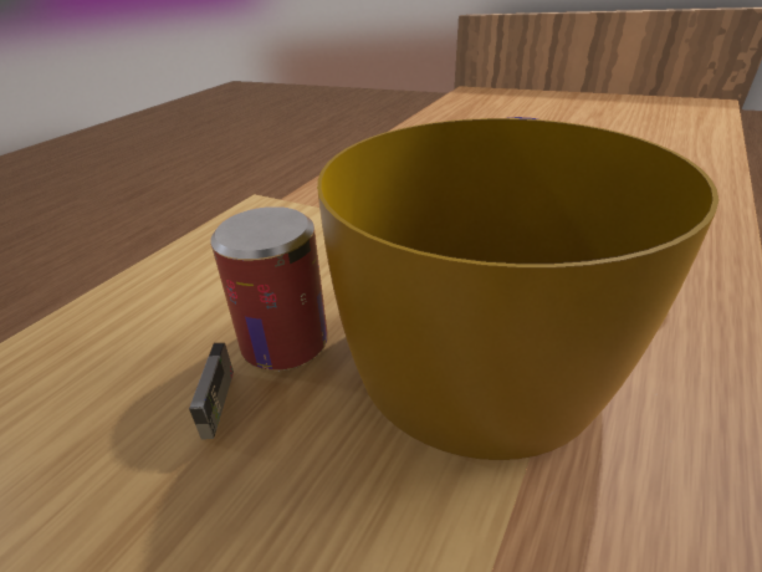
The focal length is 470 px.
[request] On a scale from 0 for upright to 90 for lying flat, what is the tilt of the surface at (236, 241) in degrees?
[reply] 90
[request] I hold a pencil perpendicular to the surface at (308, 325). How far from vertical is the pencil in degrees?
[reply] 90
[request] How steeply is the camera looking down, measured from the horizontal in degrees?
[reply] 35
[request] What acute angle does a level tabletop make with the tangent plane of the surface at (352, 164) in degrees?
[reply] 89
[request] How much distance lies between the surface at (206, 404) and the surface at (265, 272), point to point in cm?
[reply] 9.5
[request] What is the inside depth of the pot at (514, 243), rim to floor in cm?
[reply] 14.7
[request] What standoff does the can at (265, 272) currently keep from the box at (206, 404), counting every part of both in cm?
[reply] 1.2
